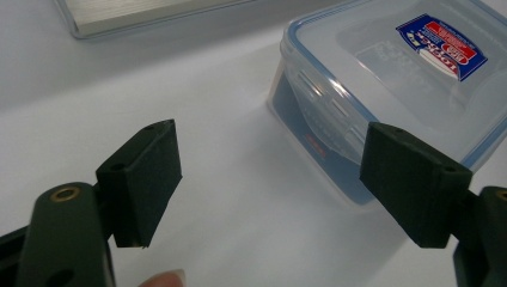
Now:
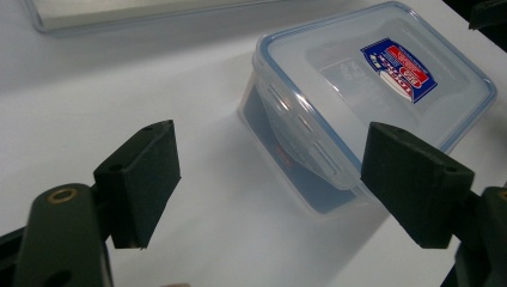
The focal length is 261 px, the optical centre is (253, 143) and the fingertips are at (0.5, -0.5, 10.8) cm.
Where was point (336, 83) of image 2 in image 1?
[372, 65]
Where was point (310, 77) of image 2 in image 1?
[342, 60]
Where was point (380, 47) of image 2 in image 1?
[418, 24]
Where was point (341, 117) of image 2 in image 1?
[379, 100]
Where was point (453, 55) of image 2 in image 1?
[506, 26]
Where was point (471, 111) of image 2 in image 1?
out of view
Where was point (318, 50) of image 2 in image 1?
[350, 33]
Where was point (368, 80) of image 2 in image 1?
[407, 60]
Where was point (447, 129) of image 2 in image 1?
[500, 111]
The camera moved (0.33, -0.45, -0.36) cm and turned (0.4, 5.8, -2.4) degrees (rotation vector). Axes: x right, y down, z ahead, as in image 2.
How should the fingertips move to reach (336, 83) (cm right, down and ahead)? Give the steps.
Match in image 1: (372, 65)
Lens distortion: small, but the shift is too small to rely on once the turn is undone
Estimated depth ≈ 15.5 cm
Right of the camera = (x - centre x) · depth / focal length = (336 - 253) · 15.5 / 261 = 4.9 cm
Down from the camera = (y - centre y) · depth / focal length = (83 - 143) · 15.5 / 261 = -3.6 cm
Offset = (right, down, depth) - fingertips = (4.9, -3.6, 15.5) - (0.5, -0.5, 10.8) = (4.4, -3.1, 4.7) cm
Between the fingers? no
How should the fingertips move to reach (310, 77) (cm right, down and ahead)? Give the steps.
Match in image 1: (342, 60)
Lens distortion: small
With the camera's turn undone = (342, 60) rotated by (-0.4, -5.8, 2.4) degrees = (316, 68)
Disparity in y = 68 - 77 = -9 px, too small to triangulate
Estimated depth ≈ 15.1 cm
Right of the camera = (x - centre x) · depth / focal length = (310 - 253) · 15.1 / 261 = 3.3 cm
Down from the camera = (y - centre y) · depth / focal length = (77 - 143) · 15.1 / 261 = -3.8 cm
Offset = (right, down, depth) - fingertips = (3.3, -3.8, 15.1) - (0.5, -0.5, 10.8) = (2.8, -3.3, 4.3) cm
Between the fingers? no
